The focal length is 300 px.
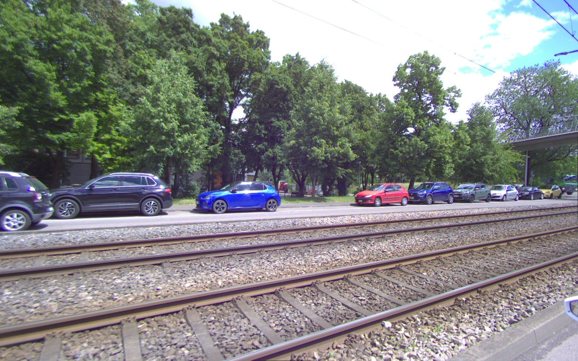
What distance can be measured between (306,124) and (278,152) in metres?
5.71

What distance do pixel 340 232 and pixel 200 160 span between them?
36.2 feet

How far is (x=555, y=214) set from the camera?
15.2 m

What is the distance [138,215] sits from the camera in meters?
11.3

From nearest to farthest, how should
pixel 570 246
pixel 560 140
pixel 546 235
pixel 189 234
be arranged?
pixel 189 234 → pixel 570 246 → pixel 546 235 → pixel 560 140

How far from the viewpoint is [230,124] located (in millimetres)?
28726

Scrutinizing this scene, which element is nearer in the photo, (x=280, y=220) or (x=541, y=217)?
(x=280, y=220)

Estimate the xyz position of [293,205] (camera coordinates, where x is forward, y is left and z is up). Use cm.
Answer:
(1723, -12, -129)

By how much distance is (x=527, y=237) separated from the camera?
8.73 m

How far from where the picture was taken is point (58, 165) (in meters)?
20.5

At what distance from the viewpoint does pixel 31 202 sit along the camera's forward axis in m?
7.72

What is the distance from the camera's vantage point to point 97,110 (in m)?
18.3

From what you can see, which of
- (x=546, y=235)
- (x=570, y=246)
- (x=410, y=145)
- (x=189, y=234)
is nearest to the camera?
(x=189, y=234)

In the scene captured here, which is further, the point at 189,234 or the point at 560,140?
the point at 560,140

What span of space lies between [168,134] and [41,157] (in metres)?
14.6

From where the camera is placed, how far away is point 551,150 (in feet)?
133

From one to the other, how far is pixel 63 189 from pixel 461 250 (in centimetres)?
1038

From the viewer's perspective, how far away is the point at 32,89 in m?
15.8

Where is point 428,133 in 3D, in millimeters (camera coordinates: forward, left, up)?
(24540, -11397, 3913)

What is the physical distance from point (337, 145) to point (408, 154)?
27.7 feet

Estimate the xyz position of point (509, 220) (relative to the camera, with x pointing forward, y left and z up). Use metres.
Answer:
(12.62, -9.29, -1.54)

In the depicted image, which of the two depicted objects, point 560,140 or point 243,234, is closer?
point 243,234

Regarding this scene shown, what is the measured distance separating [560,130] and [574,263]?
152 feet
